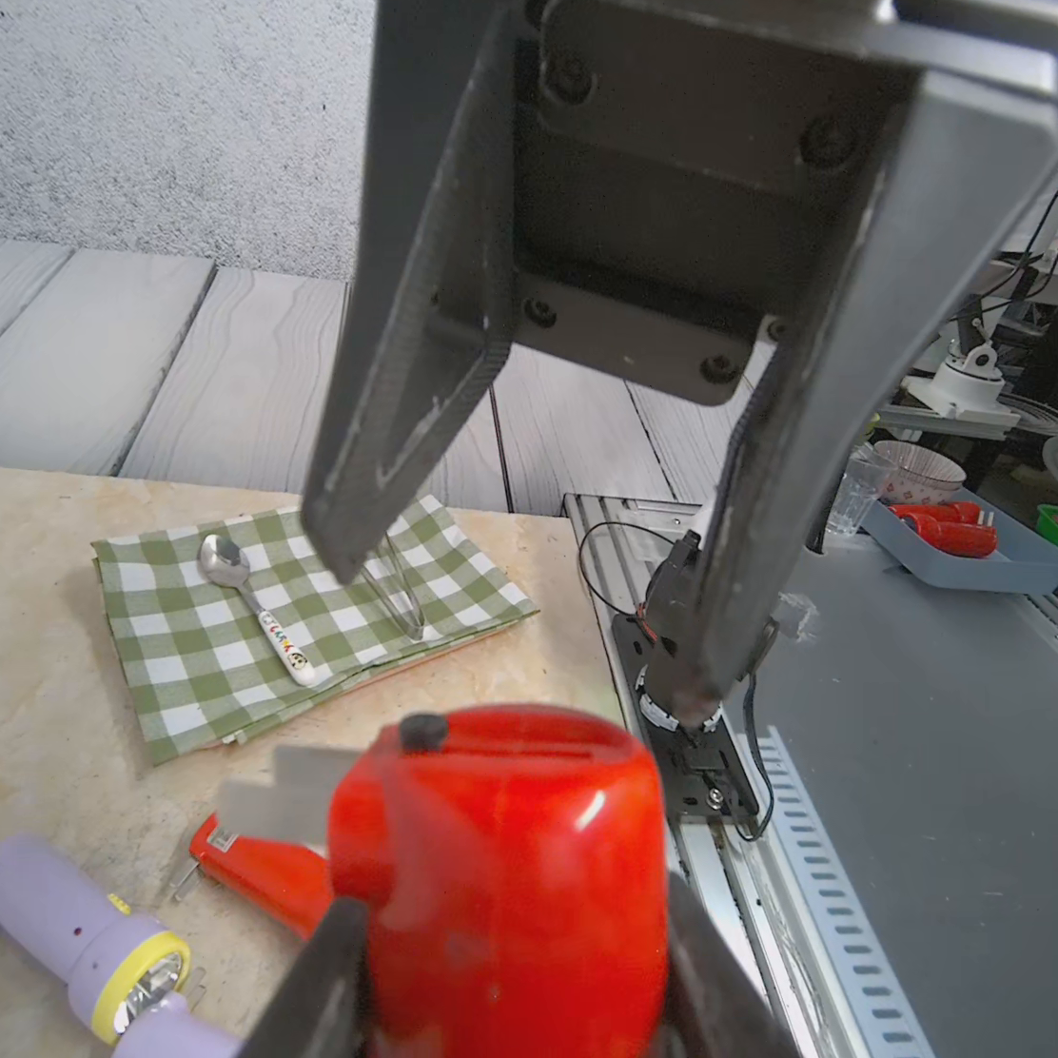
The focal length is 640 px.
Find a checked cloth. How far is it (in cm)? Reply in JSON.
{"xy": [210, 684], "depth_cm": 45.3}
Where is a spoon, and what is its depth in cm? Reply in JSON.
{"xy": [223, 565], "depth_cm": 53.1}
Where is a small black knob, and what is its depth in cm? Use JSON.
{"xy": [426, 727], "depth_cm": 8.1}
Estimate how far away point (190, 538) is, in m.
0.550
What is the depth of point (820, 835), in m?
0.450
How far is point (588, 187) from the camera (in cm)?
11.3
